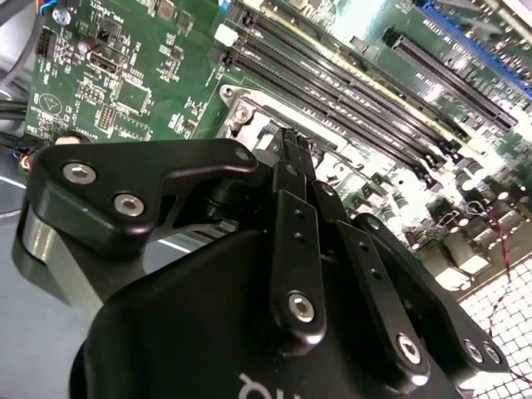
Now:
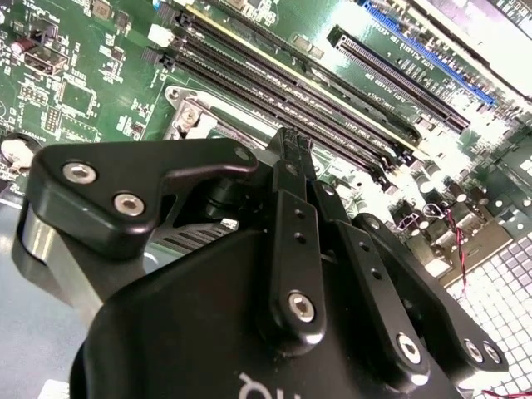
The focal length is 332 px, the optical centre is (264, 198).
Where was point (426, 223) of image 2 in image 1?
[466, 220]
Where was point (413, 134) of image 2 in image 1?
[461, 132]
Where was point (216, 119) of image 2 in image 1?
[269, 117]
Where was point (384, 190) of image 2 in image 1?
[429, 188]
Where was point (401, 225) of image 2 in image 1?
[441, 223]
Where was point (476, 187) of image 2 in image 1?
[516, 185]
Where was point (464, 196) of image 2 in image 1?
[505, 194]
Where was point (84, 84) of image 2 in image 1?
[141, 82]
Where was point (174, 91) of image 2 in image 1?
[228, 90]
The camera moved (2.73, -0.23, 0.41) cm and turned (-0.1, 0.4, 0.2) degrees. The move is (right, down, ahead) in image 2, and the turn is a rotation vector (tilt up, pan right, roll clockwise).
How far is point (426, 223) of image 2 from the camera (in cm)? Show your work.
Match in image 1: (466, 220)
Lens distortion: small
Without the rotation = (466, 220) rotated by (0.1, -0.4, -0.2) degrees = (463, 219)
Shift in x = 463 - 426 = 37 px
Pixels from centre = 463 - 264 = 199 px
Depth = (focal length · move right - pixels from centre · move ahead) / shift = (332 · 2.73 - 199 · 0.41) / 37 = (906.36 - 81.59) / 37 = 824.77 / 37 = 22.3 cm
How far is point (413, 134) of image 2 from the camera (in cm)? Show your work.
Match in image 1: (461, 132)
Lens distortion: small
Without the rotation = (461, 132) rotated by (0.1, -0.4, -0.2) degrees = (458, 131)
Shift in x = 458 - 413 = 45 px
Pixels from centre = 458 - 264 = 194 px
Depth = (focal length · move right - pixels from centre · move ahead) / shift = (332 · 2.73 - 194 · 0.41) / 45 = (906.36 - 79.54) / 45 = 826.82 / 45 = 18.4 cm
